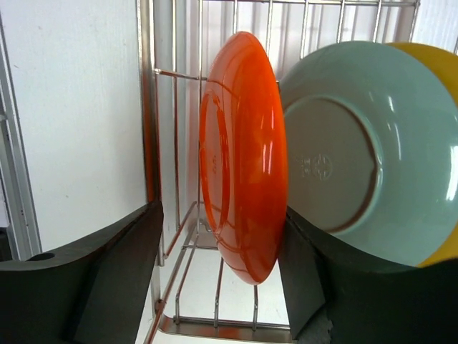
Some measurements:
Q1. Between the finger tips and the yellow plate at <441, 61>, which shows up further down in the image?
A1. the finger tips

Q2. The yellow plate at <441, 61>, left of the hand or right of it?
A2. right

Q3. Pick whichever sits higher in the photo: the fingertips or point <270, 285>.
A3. the fingertips

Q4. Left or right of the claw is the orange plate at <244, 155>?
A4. right

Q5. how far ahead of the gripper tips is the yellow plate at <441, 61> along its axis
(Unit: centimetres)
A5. 5.2 centimetres

